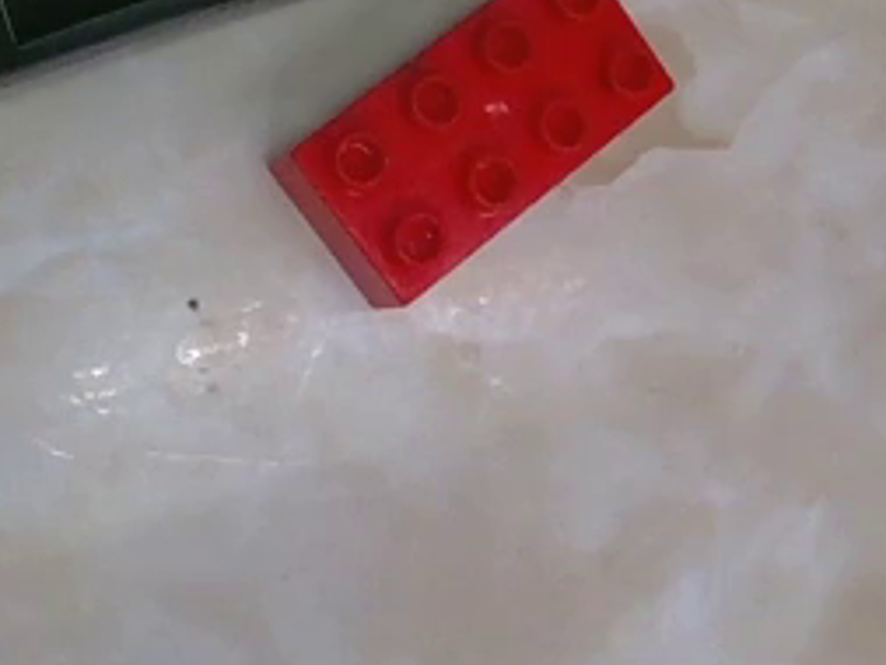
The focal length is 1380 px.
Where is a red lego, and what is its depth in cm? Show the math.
Position in the image: (460, 138)
Endpoints: (326, 244), (627, 16)
Size in the image = sqrt((627 - 326)^2 + (244 - 16)^2) = 378 px
Physical size: about 6.6 cm
Depth = focal length * physical size / size in the image = 1380 * 6.6 / 378 = 24.1 cm
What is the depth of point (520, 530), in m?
0.252
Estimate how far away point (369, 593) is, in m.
0.243
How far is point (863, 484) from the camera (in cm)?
27.6
